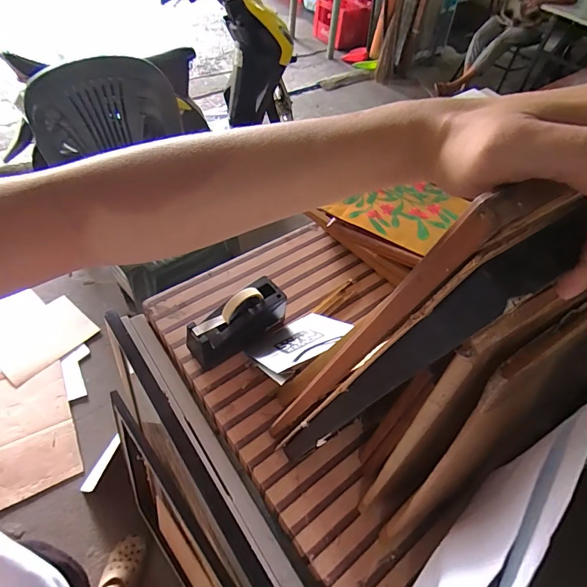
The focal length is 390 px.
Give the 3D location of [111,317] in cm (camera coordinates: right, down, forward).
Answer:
(-32.7, 4.4, 71.0)

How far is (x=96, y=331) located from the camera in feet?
5.515

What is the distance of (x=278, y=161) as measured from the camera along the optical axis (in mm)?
235

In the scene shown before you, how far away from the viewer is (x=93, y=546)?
1184mm

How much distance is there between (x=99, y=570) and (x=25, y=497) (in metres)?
0.346

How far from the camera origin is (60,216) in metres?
0.245

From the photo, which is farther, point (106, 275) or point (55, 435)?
point (106, 275)

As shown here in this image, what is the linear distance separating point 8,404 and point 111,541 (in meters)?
0.652

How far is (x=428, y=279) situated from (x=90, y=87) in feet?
4.486

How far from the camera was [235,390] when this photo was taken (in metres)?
0.760

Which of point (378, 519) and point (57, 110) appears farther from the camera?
point (57, 110)

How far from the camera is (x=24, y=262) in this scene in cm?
24.8

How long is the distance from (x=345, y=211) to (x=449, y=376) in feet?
2.313

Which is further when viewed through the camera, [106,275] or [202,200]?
[106,275]

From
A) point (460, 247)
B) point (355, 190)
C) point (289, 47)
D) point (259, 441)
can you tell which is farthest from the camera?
point (289, 47)

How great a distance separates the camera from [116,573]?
1.130m

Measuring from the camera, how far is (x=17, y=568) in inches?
14.07

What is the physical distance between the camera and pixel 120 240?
25.9 cm

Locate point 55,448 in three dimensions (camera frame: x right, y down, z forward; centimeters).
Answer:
(-82.0, 53.4, 135.4)

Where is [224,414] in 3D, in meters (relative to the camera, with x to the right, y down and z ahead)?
(-0.128, 0.225, 0.728)

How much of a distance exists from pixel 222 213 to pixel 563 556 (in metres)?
0.682

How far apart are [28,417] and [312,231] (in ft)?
4.053

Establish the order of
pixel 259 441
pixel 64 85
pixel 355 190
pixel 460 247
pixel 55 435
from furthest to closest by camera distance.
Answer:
pixel 55 435 → pixel 64 85 → pixel 259 441 → pixel 355 190 → pixel 460 247
